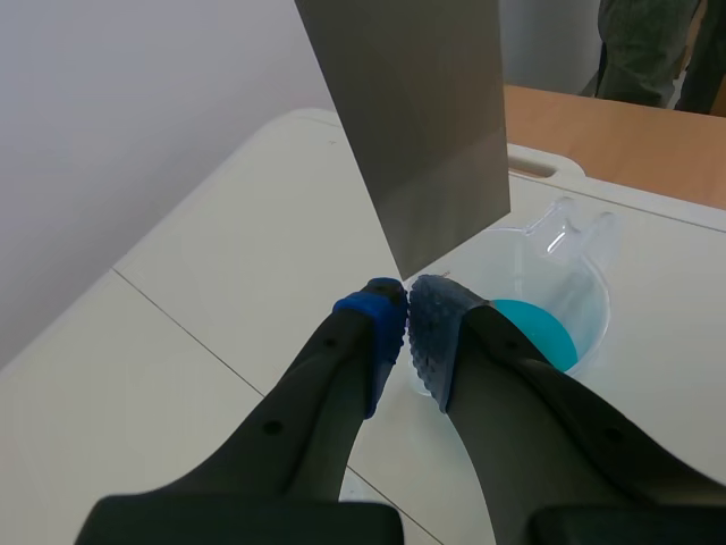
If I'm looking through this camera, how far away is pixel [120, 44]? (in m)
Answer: The camera is 0.522 m from pixel [120, 44].
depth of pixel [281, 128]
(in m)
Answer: Around 0.536 m.
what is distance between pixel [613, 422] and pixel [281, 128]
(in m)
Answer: It comes to 0.529 m.
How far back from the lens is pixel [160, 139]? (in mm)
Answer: Depth: 598 mm.
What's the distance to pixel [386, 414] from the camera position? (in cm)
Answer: Around 29.1 cm.
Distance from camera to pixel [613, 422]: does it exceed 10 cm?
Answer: No.
